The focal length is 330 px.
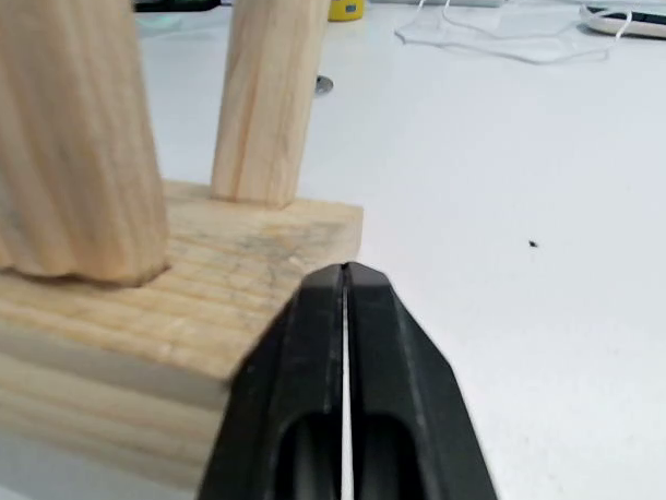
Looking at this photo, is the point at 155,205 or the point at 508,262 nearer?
the point at 155,205

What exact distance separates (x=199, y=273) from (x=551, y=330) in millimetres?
139

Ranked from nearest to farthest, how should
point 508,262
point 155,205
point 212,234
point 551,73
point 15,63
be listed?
point 15,63, point 155,205, point 212,234, point 508,262, point 551,73

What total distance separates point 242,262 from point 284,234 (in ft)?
0.089

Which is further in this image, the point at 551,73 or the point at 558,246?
the point at 551,73

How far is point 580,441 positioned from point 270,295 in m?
0.113

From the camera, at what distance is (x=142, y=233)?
9.3 centimetres

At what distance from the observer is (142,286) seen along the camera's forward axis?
0.097m

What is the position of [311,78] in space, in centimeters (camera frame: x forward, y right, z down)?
(14.6, -0.9, -7.4)

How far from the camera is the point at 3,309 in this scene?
3.40 inches

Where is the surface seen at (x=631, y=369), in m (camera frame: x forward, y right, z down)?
(0.123, 0.113, 0.045)

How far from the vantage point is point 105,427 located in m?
0.097

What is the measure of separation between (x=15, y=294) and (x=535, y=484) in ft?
0.533

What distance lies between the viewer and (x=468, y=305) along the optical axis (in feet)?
0.481

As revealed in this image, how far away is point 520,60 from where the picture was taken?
365 mm

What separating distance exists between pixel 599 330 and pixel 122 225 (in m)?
0.176

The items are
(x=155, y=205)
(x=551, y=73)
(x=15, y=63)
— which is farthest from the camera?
(x=551, y=73)

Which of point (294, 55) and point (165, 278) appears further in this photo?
point (294, 55)

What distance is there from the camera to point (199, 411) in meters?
0.083

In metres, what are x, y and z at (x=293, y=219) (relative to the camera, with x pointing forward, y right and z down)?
(0.147, -0.018, -0.013)

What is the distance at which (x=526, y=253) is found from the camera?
16.6 cm

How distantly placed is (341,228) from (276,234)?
0.030 m

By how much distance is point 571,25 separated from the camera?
45.0cm
